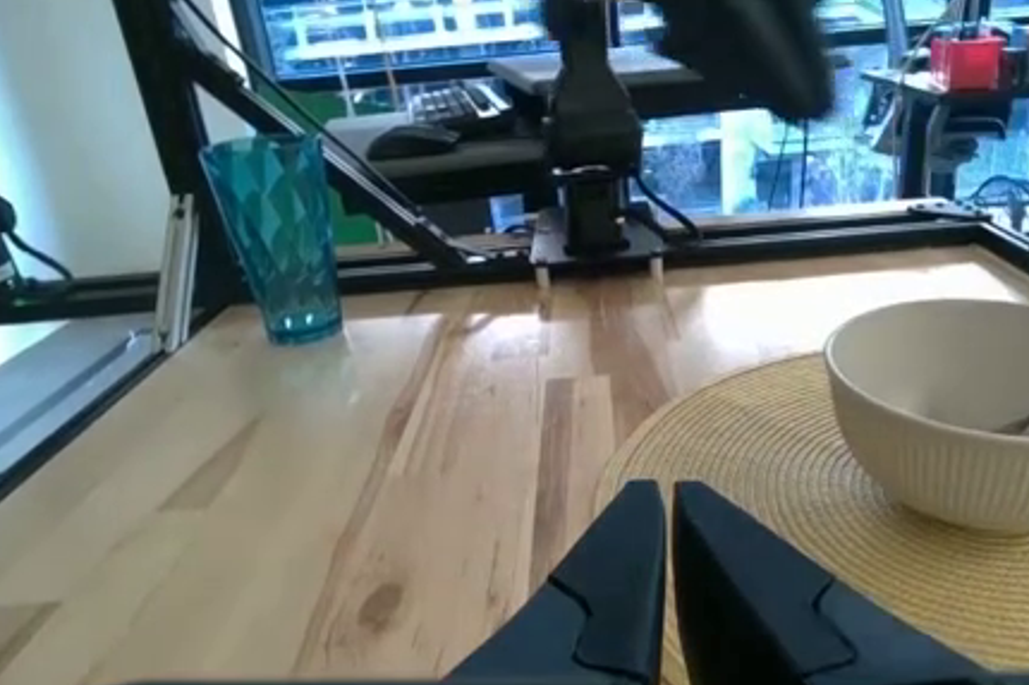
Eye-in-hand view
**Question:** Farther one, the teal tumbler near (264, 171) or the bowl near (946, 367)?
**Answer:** teal tumbler

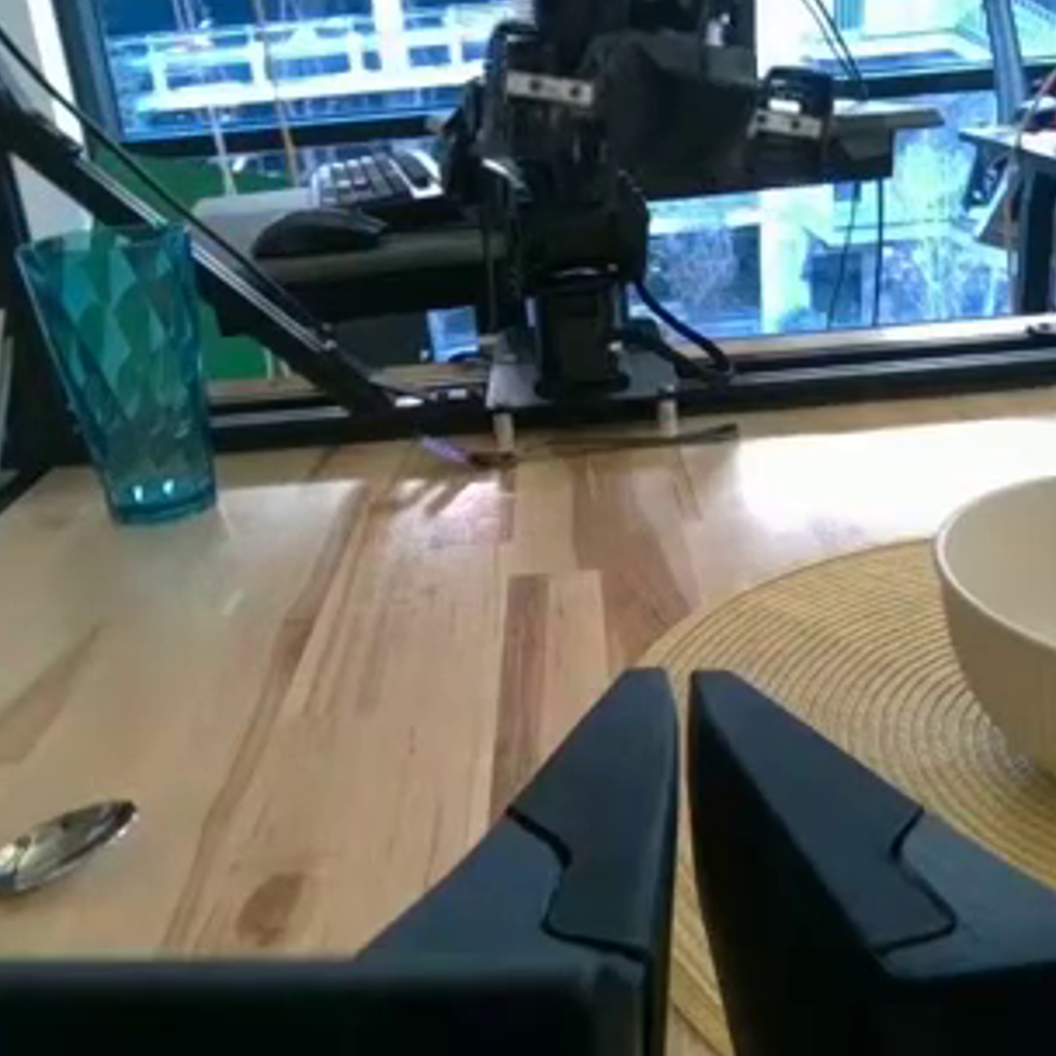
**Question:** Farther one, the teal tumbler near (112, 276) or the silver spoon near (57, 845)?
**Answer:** teal tumbler

